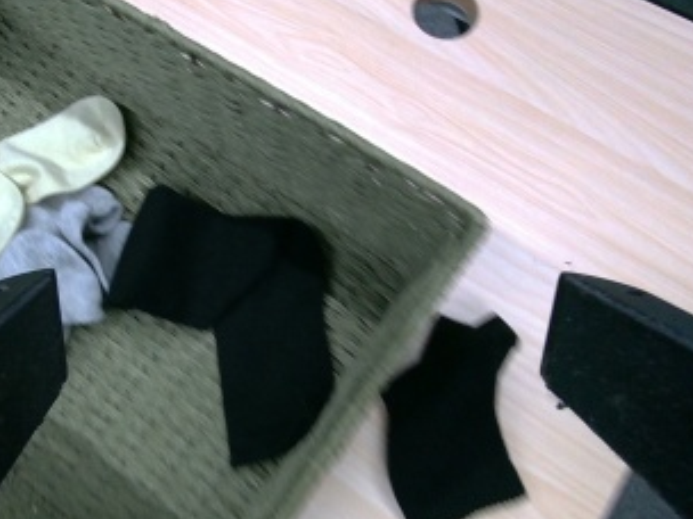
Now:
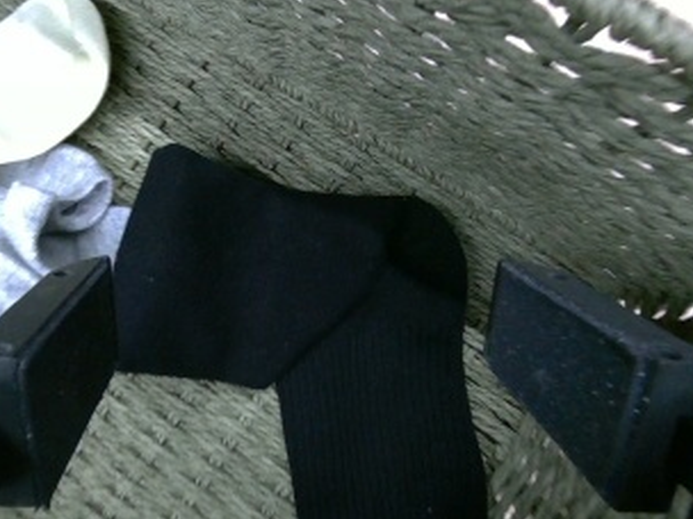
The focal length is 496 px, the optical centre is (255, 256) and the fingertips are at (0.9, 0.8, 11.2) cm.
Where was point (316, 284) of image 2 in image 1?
[237, 266]
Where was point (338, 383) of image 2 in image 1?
[250, 326]
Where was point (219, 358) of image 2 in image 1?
[180, 310]
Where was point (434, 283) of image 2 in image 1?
[306, 268]
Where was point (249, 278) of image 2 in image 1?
[199, 264]
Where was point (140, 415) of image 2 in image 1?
[128, 351]
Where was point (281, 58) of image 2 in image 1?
[223, 141]
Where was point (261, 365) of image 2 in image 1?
[204, 314]
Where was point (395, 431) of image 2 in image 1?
[282, 355]
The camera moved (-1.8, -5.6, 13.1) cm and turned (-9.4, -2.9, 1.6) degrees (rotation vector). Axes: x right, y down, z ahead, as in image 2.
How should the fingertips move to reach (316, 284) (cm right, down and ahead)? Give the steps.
Match in image 1: (237, 266)
Lens distortion: small
With the camera's turn undone = (237, 266) rotated by (9.4, 2.9, -1.6) degrees = (261, 184)
Disparity in y = 184 - 284 = -100 px
Pixels from centre = 184 - 256 = -72 px
Depth = (focal length * move down - pixels from centre * move ahead) / disparity = (496 * (-5.6) - (-72) * 13.1) / (-100) = (-2777.6 - (-943.2)) / (-100) = -1834.4 / (-100) = 18.3 cm
Right of the camera = (x - centre x) * depth / focal length = (316 - 255) * 18.3 / 496 = 2.3 cm
Down from the camera = (y - centre y) * depth / focal length = (284 - 256) * 18.3 / 496 = 1.0 cm
Offset = (right, down, depth) - fingertips = (2.3, 1.0, 18.3) - (0.9, 0.8, 11.2) = (1.4, 0.2, 7.1) cm
If I closed now, would that point be between the fingertips? no
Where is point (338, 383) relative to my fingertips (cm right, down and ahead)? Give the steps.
Match in image 1: (250, 326)
Lens distortion: small
With the camera's turn undone = (250, 326) rotated by (9.4, 2.9, -1.6) degrees = (276, 244)
Disparity in y = 244 - 383 = -139 px
Pixels from centre = 244 - 256 = -12 px
Depth = (focal length * move down - pixels from centre * move ahead) / disparity = (496 * (-5.6) - (-12) * 13.1) / (-139) = (-2777.6 - (-157.2)) / (-139) = -2620.4 / (-139) = 18.9 cm
Right of the camera = (x - centre x) * depth / focal length = (338 - 255) * 18.9 / 496 = 3.2 cm
Down from the camera = (y - centre y) * depth / focal length = (383 - 256) * 18.9 / 496 = 4.8 cm
Offset = (right, down, depth) - fingertips = (3.2, 4.8, 18.9) - (0.9, 0.8, 11.2) = (2.3, 4.0, 7.7) cm
If I closed now, would that point be between the fingertips? no
